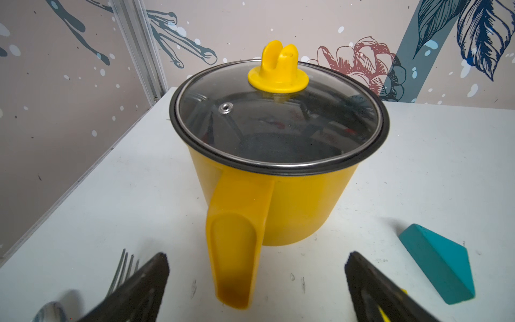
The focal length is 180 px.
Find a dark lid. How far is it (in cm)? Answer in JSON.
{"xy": [312, 131], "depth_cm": 11.0}
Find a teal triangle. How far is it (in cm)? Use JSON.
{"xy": [453, 253], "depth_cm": 15.9}
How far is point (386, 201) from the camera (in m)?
0.227
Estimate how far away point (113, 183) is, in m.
0.237
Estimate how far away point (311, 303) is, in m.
0.155
